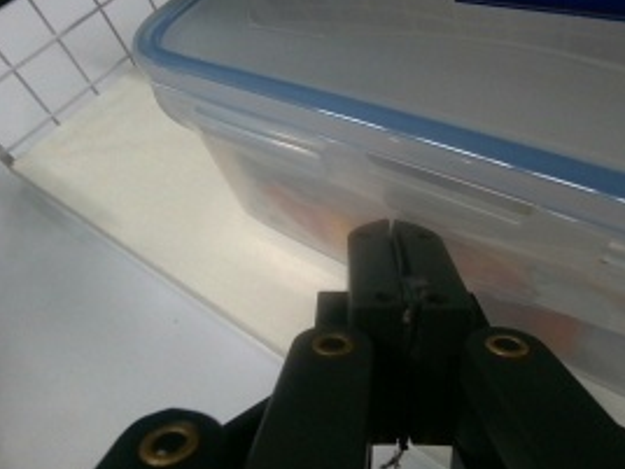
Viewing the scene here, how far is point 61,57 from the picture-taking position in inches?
12.38

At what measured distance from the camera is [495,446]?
0.060 meters

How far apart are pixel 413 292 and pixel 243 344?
96 millimetres

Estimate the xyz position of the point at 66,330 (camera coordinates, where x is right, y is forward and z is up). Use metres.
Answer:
(-0.088, 0.186, -0.034)

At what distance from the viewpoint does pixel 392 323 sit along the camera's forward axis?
0.078 metres

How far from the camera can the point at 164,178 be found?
207mm

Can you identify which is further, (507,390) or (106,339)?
(106,339)

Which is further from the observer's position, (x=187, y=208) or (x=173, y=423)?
(x=187, y=208)

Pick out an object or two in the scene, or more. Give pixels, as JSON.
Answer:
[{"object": "clear plastic box", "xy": [549, 138]}, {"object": "blue-sealed lid", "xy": [500, 59]}]

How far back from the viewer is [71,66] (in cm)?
30.3

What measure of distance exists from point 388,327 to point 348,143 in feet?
0.101

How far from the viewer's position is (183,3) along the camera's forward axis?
13.2cm

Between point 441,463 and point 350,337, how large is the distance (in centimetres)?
7.3

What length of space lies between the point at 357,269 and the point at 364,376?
24 mm

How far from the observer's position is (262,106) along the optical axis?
0.093 metres

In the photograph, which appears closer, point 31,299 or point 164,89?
point 164,89

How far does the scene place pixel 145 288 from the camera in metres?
0.189

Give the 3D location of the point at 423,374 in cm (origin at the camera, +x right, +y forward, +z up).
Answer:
(1.7, 7.7, -2.2)
